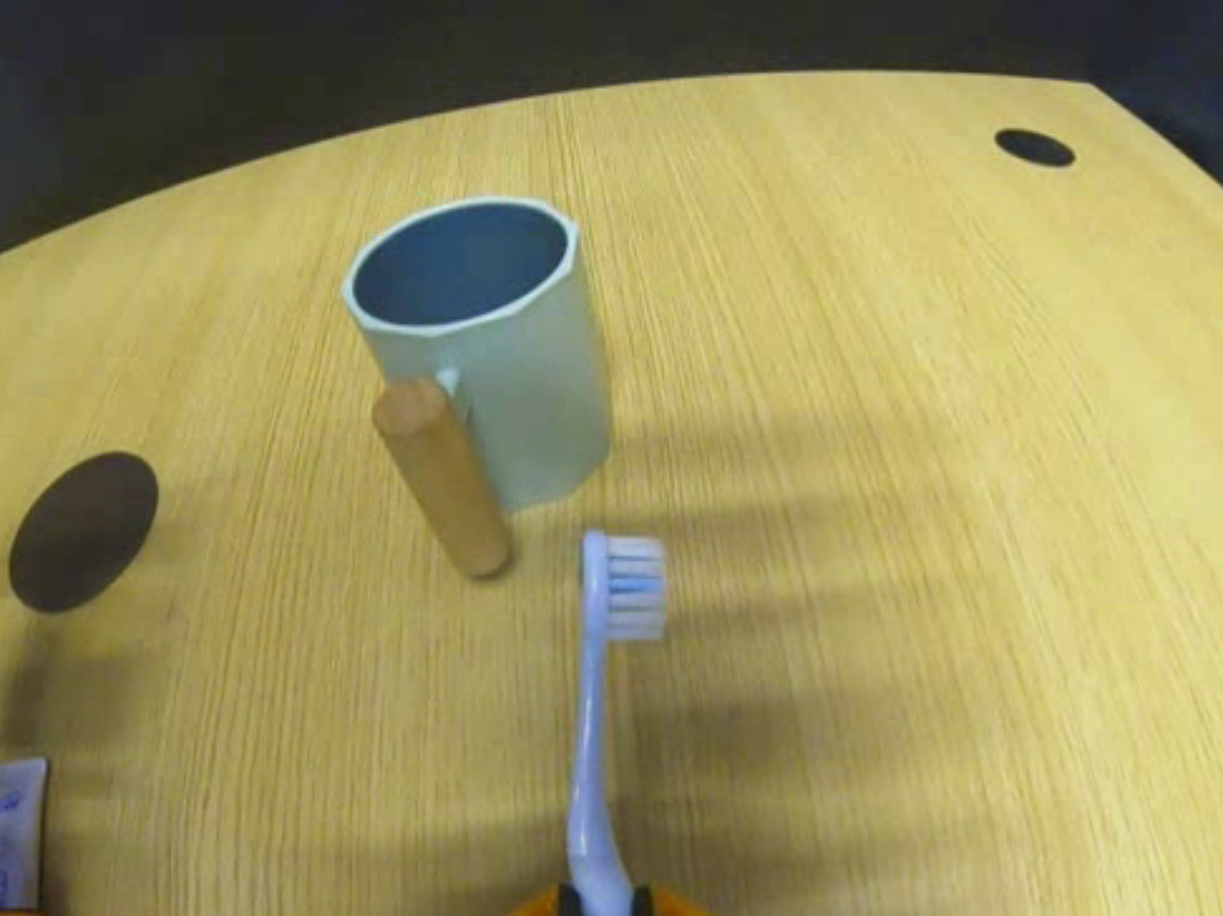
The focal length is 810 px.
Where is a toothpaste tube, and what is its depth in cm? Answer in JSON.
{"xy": [11, 786], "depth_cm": 25.0}
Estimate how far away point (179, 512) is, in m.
0.33
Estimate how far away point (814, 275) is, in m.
0.35
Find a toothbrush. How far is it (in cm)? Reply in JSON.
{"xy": [625, 559], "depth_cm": 18.2}
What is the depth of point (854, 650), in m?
0.25
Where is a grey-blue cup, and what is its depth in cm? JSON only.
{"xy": [469, 278], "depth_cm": 28.2}
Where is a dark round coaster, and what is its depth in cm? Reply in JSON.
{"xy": [89, 522], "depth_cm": 33.2}
